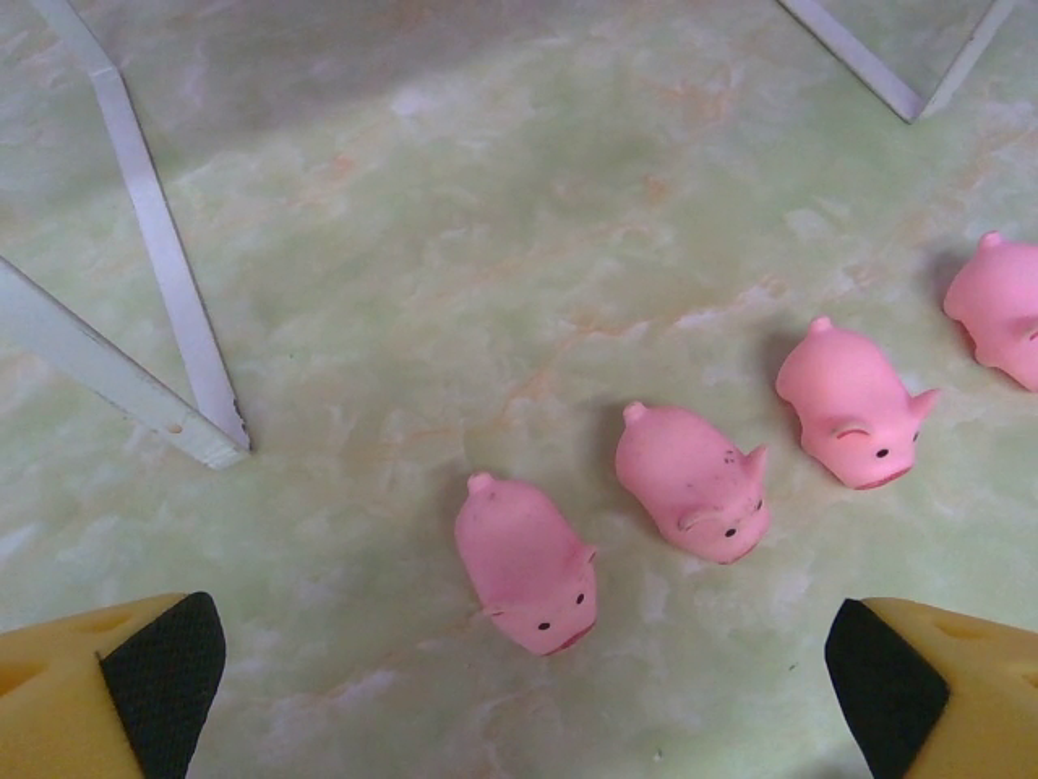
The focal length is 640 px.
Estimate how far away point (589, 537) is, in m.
0.19
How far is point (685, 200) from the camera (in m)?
0.24
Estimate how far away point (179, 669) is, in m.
0.08
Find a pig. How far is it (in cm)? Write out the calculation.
Location: (698, 486)
Edge pixels: (618, 448), (769, 520)
Size in the image = √((769 − 618)² + (520 − 448)²) = 167 px
Physical size ≈ 4.5 cm
Distance from the camera = focal length × physical size ÷ size in the image = 640 × 4.5 ÷ 167 = 17.2 cm
